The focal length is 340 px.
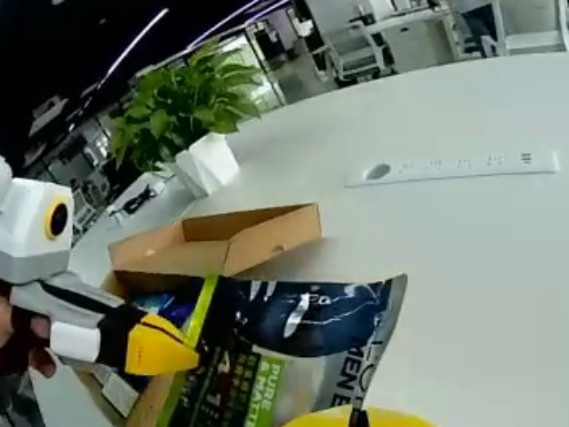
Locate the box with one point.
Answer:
(222, 236)

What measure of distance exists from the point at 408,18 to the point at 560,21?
1.65 metres

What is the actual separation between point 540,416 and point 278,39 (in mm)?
6631

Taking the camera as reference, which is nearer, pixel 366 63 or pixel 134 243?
pixel 134 243

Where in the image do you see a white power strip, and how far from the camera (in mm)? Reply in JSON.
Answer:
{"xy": [456, 169], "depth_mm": 396}

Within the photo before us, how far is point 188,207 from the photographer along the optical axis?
82.8cm

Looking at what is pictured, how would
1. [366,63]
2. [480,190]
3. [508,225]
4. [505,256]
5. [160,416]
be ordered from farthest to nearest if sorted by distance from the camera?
[366,63], [480,190], [508,225], [505,256], [160,416]

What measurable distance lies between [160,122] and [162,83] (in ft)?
0.37

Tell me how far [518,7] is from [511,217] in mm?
1855

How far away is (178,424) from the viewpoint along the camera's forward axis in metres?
0.18

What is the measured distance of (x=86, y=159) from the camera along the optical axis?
597.0cm

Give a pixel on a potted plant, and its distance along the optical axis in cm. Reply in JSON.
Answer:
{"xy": [181, 110], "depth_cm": 70.3}

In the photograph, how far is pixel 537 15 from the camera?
4.162 ft

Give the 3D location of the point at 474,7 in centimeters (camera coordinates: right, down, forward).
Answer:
(122.8, -155.2, 184.3)

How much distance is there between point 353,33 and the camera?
2.92 m

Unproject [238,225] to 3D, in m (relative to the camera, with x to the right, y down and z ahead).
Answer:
(-0.067, 0.016, 0.494)

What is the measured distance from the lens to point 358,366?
124mm

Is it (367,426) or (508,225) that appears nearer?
(367,426)

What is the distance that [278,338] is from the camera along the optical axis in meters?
0.17

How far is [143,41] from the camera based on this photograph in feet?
18.36
